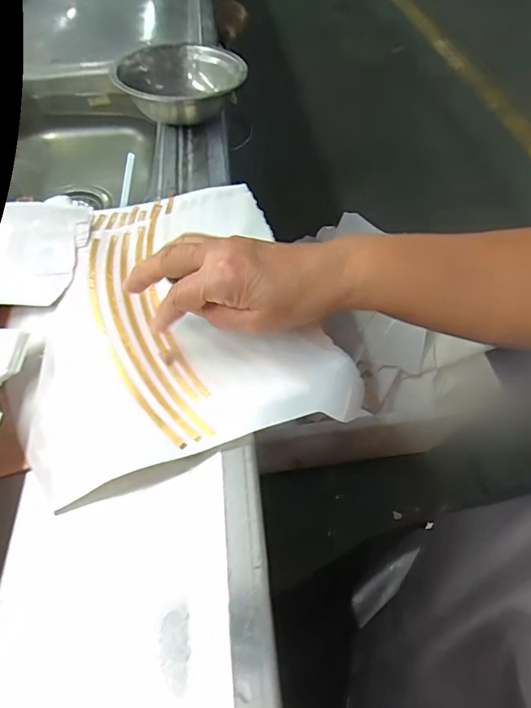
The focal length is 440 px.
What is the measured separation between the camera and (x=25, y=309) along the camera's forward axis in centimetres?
36.7

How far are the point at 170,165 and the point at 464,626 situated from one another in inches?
19.77

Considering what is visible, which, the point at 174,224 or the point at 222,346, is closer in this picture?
the point at 222,346

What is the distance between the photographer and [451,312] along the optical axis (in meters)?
0.30

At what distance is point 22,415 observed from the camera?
12.58 inches

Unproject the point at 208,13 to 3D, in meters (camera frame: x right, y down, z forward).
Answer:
(-0.111, -0.667, 0.863)

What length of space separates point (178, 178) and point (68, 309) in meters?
0.21

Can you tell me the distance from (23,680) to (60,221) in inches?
14.40

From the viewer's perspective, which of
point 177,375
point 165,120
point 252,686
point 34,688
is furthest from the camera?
point 165,120

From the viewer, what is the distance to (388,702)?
0.730 ft

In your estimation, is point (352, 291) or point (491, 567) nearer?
point (491, 567)

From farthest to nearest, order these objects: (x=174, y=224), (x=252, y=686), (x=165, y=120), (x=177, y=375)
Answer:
1. (x=165, y=120)
2. (x=174, y=224)
3. (x=177, y=375)
4. (x=252, y=686)

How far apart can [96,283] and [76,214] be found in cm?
10.9

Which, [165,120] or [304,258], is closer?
[304,258]

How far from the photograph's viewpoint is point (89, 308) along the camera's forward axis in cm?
36.1

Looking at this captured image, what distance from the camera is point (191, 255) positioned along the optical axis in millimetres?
296

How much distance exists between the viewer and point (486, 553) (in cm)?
18.9

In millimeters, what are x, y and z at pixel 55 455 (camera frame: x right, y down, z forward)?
(-142, 69, 299)

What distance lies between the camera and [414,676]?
207 millimetres

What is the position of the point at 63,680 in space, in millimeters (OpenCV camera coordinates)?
(-116, 188, 253)

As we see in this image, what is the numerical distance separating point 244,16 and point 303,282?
1.86m

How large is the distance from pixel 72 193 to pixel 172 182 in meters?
0.25

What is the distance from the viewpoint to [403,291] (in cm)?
28.9
